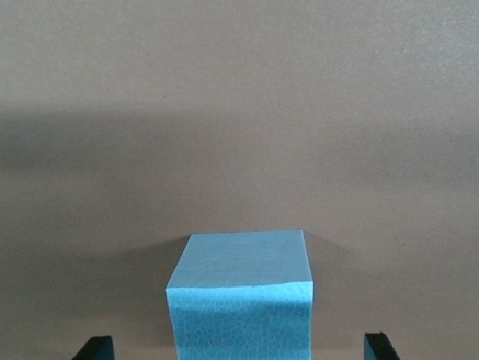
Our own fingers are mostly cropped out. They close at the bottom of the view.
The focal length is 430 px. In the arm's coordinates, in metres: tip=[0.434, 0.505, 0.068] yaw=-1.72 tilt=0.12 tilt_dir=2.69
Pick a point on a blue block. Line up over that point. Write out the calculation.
Blue block: pixel (242, 319)
Spot straight below the gripper: (240, 338)
Offset right in the picture ≈ 0.001 m
Offset up in the picture ≈ 0.008 m
Picture right, in the arm's axes = (cos(yaw), sin(yaw)) = (cos(-1.72), sin(-1.72)) = (-0.149, -0.989)
Picture up, in the arm's axes = (-sin(yaw), cos(yaw)) = (0.989, -0.149)
Move = offset right * picture right + offset up * picture up = 0.001 * (-0.149, -0.989) + 0.008 * (0.989, -0.149) = (0.008, -0.002) m
Goal = tip + move = (0.434, 0.505) + (0.008, -0.002) = (0.442, 0.503) m
Distance to move = sqrt(0.008^2 + (-0.002)^2) = 0.008 m
Already lined up (within 0.02 m)? 0.008 < 0.02, so yes
